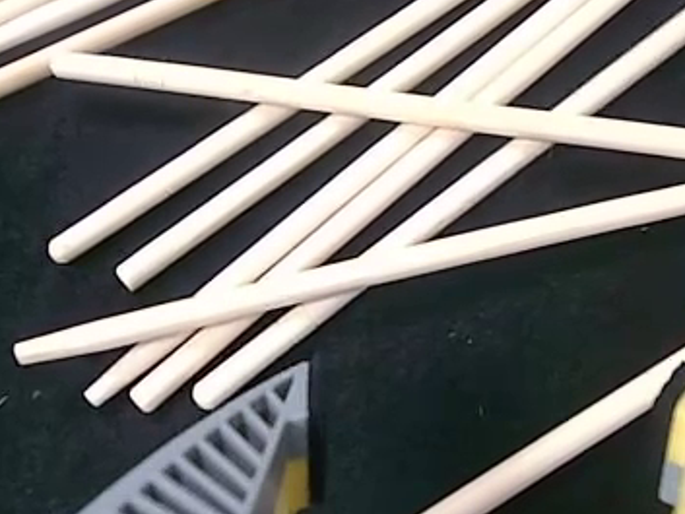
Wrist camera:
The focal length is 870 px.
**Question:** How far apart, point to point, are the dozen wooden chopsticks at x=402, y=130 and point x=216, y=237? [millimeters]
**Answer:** 44 mm

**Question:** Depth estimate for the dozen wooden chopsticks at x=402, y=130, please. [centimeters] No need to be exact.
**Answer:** 18 cm

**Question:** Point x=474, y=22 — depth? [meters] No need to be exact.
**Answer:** 0.18 m

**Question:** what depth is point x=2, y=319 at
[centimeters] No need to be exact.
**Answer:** 18 cm

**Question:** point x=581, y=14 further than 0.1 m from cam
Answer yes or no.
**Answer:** Yes

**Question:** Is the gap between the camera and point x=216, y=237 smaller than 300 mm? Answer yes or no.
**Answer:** Yes

